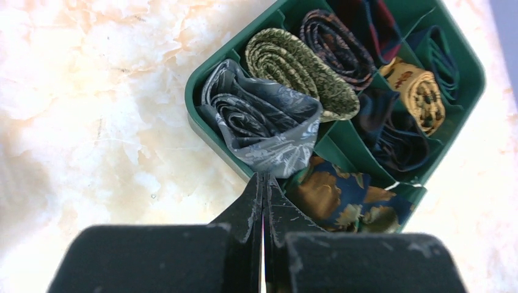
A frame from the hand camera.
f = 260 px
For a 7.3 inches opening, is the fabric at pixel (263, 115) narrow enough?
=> yes
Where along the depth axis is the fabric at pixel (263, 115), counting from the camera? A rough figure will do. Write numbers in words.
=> nine inches
